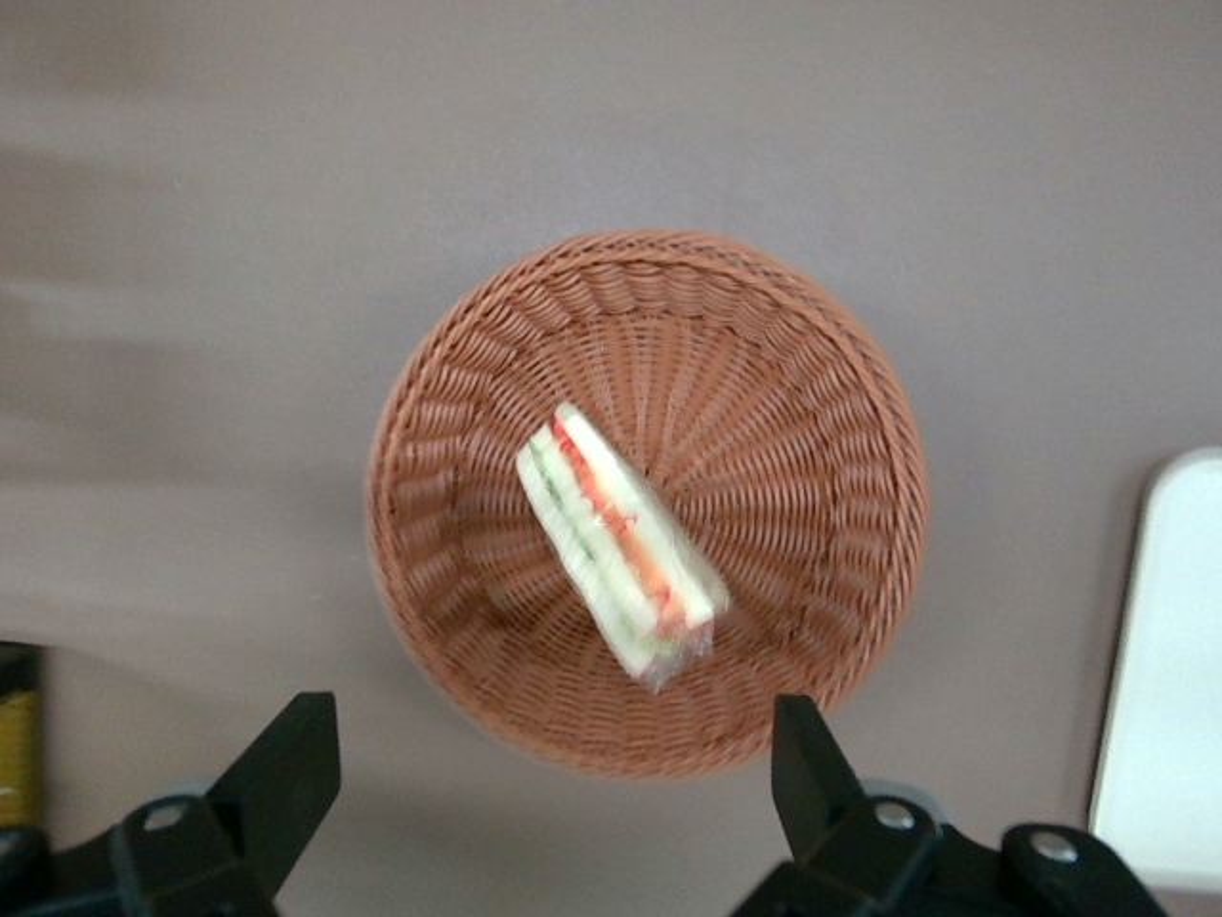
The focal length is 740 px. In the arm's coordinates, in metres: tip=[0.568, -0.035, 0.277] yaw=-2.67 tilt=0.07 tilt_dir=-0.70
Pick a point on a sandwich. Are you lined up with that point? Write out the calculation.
Sandwich: pixel (615, 539)
Spot straight below the gripper: (600, 538)
Error right in the image ≈ 0.008 m
Error up in the image ≈ -0.001 m
Image right, in the arm's axes = (cos(yaw), sin(yaw)) = (cos(-2.67), sin(-2.67)) = (-0.891, -0.454)
Image up, in the arm's axes = (-sin(yaw), cos(yaw)) = (0.454, -0.891)
Move = error right * image right + error up * image up = 0.008 * (-0.891, -0.454) + (-0.001) * (0.454, -0.891) = (-0.008, -0.003) m
Target = tip + move = (0.568, -0.035) + (-0.008, -0.003) = (0.560, -0.038) m
Length of the move = sqrt((-0.008)^2 + (-0.003)^2) = 0.009 m
Lined up (within 0.02 m)? 0.009 < 0.02, so yes
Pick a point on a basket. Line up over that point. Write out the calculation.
Basket: pixel (802, 381)
Spot straight below the gripper: (600, 538)
Error right in the image ≈ 0.111 m
Error up in the image ≈ 0.075 m
Image right, in the arm's axes = (cos(yaw), sin(yaw)) = (cos(-2.67), sin(-2.67)) = (-0.891, -0.454)
Image up, in the arm's axes = (-sin(yaw), cos(yaw)) = (0.454, -0.891)
Move = error right * image right + error up * image up = 0.111 * (-0.891, -0.454) + 0.075 * (0.454, -0.891) = (-0.065, -0.117) m
Target = tip + move = (0.568, -0.035) + (-0.065, -0.117) = (0.503, -0.152) m
Length of the move = sqrt((-0.065)^2 + (-0.117)^2) = 0.134 m
Lined up before the move (within 0.02 m)? 0.134 >= 0.02, so no
